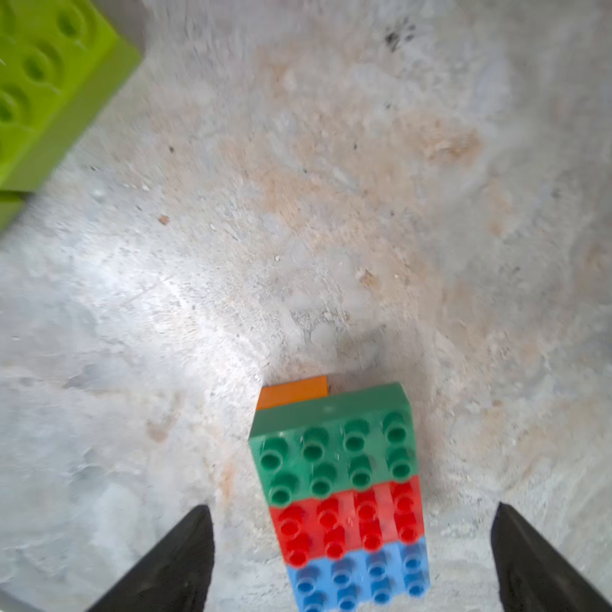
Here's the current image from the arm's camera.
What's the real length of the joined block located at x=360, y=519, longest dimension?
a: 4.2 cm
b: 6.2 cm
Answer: b
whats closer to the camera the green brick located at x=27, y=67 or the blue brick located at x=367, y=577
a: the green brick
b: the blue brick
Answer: a
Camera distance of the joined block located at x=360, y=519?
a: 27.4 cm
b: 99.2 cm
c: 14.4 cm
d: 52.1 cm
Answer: c
